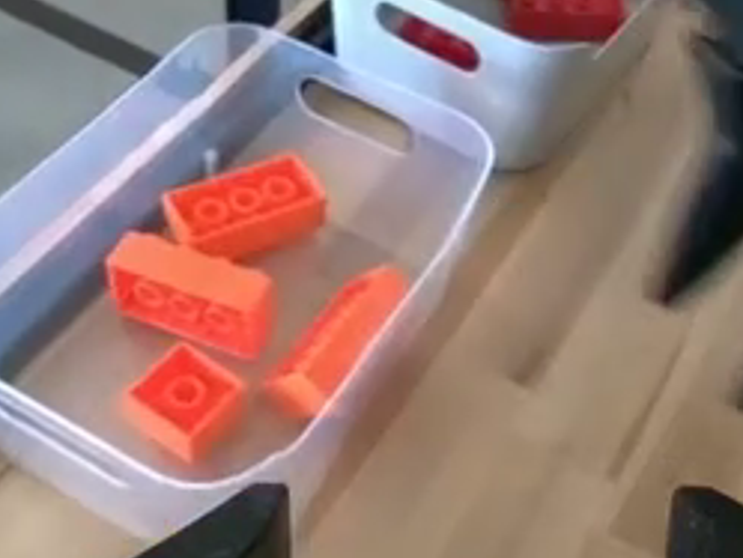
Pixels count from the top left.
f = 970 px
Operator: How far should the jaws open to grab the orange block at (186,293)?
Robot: The orange block at (186,293): about 1.3 in.
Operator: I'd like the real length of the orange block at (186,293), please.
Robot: Best guess, 2.7 in.
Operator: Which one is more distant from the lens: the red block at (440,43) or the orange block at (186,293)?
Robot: I'd go with the red block.
